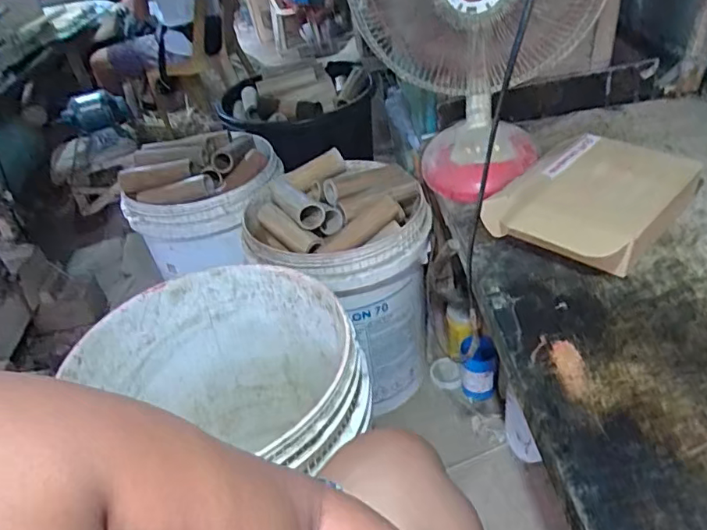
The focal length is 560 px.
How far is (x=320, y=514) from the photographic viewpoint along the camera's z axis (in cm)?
39.5

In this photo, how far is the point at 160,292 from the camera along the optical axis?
906 millimetres

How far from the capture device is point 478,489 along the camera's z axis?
1.185 meters

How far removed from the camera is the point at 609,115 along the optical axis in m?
1.248

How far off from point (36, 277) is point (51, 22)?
113.0 cm

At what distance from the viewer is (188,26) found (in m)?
2.373

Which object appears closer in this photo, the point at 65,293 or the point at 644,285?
the point at 644,285

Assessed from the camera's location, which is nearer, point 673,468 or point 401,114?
point 673,468

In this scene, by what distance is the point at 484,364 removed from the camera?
128.3 cm

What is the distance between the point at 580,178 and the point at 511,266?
19.6cm

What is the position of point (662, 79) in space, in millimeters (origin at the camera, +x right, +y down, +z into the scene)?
(703, -421, 1270)

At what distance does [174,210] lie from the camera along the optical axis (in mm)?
1266

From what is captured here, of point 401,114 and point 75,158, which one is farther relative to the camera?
point 75,158

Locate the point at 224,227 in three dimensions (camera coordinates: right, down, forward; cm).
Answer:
(-29.6, -8.7, 128.1)

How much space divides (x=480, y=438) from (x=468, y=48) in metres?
0.829

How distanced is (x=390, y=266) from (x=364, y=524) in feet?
2.303

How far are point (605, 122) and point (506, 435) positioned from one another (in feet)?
2.337

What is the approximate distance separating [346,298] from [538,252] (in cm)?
36.8

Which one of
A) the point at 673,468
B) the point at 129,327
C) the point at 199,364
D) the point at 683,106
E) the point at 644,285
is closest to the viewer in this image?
the point at 673,468

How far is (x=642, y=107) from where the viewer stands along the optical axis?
1271 mm

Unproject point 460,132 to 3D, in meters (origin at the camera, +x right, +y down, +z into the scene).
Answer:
(0.214, -0.264, 1.114)

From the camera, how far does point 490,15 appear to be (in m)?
0.834

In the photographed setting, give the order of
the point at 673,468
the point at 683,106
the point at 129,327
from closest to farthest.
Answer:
the point at 673,468, the point at 129,327, the point at 683,106
